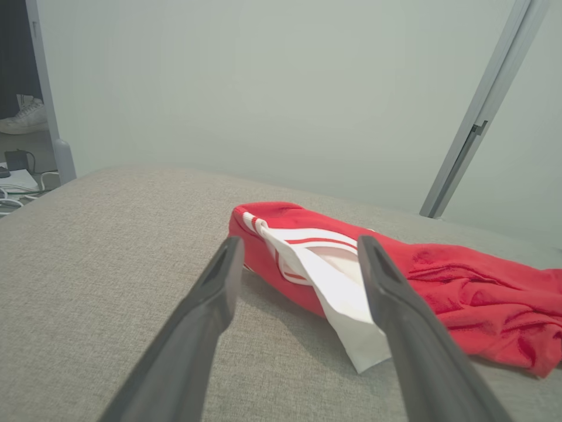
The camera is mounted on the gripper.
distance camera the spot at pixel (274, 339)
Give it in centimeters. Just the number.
20.3

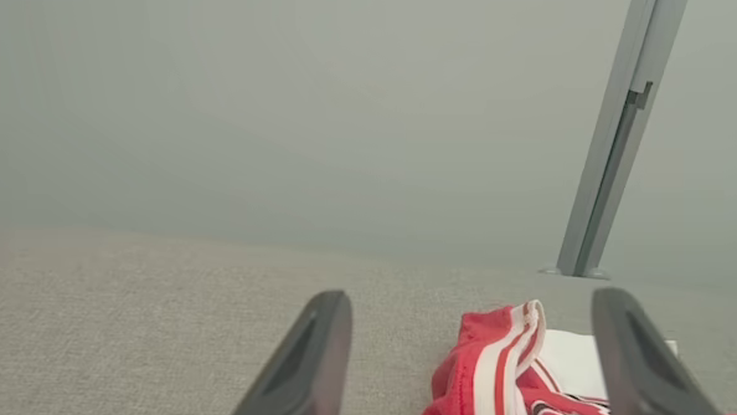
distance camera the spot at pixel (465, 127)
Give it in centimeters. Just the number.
73.4

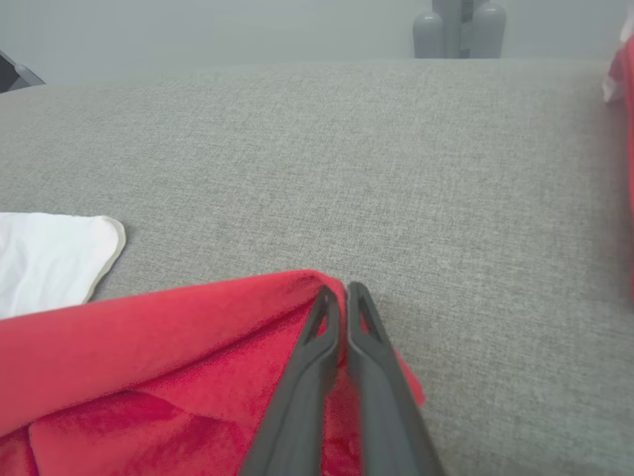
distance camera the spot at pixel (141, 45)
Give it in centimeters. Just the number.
64.5

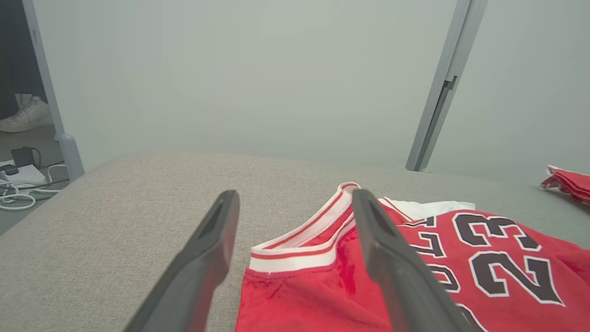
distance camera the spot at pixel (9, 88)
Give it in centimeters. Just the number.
142.8

